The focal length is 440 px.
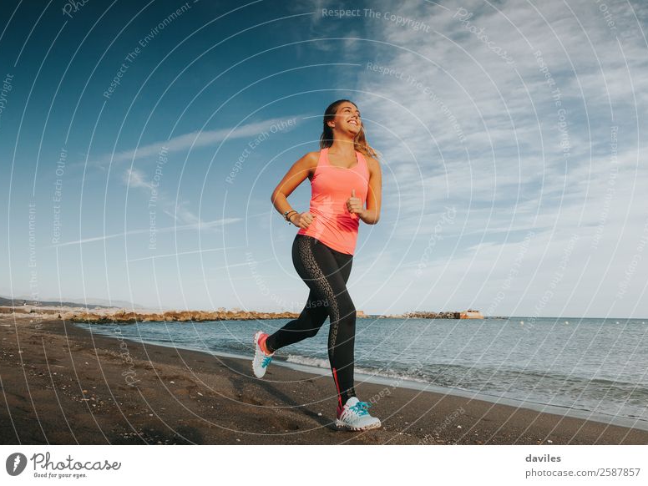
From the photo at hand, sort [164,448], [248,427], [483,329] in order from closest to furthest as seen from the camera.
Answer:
[164,448] → [248,427] → [483,329]

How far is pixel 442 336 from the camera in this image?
34.1 m

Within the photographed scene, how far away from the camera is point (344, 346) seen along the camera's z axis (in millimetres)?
4231

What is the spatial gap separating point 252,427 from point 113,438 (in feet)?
3.96

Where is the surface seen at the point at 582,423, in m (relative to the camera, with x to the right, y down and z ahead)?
(3.21, 2.25, 5.52)

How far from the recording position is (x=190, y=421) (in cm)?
420

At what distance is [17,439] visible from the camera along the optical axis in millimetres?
3295

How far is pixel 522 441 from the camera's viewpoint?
4.40 m

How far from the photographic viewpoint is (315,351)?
14.7m

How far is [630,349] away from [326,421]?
22.0 meters

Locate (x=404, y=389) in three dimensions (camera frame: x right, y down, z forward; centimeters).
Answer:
(137, 250, 756)

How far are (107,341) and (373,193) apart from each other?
49.0ft

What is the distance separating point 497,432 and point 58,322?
1277 inches

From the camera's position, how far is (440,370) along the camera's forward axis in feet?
35.7

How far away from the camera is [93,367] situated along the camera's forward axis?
741 cm

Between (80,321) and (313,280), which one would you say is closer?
(313,280)

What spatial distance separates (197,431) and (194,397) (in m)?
1.52

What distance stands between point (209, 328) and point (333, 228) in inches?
1431

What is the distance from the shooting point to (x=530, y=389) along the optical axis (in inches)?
341

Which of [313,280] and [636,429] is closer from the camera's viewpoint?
[313,280]

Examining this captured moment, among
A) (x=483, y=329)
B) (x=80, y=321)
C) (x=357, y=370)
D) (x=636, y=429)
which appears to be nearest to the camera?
(x=636, y=429)

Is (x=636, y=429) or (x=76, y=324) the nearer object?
(x=636, y=429)

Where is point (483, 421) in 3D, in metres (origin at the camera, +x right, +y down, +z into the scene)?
(1.86, 2.08, 5.19)
